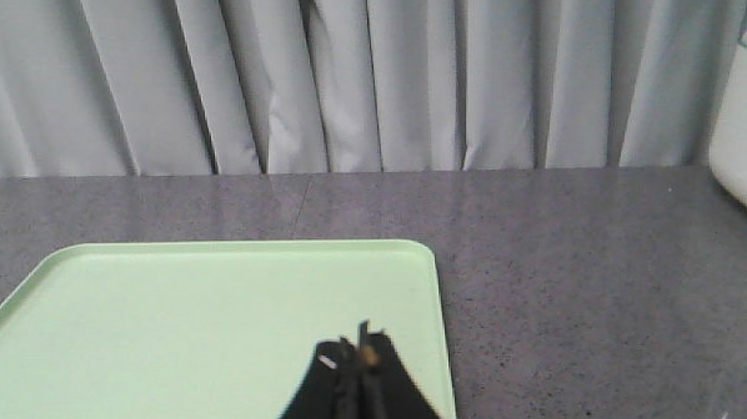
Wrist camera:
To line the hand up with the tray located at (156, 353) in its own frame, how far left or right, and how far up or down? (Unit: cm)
left: 15 cm and down: 19 cm

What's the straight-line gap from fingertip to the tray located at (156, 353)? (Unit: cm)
39 cm

